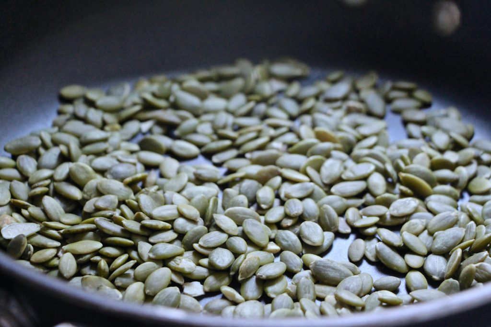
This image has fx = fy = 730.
Q: What's the spatial distance between the flat oval seed at <329, 271> and the spot at <385, 256>, in metres? Digits only.
A: 0.020
Q: Need the closer of the spot at <476, 131> and the spot at <385, 256> to the camera.
A: spot at <385, 256>
Q: Is the flat oval seed at <329, 271> out past 0.4 meters from the camera? Reply YES or NO.
A: NO.
Q: From the viewpoint of this shot, is the spot at <421, 281> under 0.33 meters away? Reply YES or NO.
A: YES.
Q: Could you estimate how far the spot at <122, 266> is from the camera, in metres? Digits only.
A: 0.227
Q: What's the distance between the spot at <421, 281> and the spot at <476, 131>, in metres? Digits only.
A: 0.088
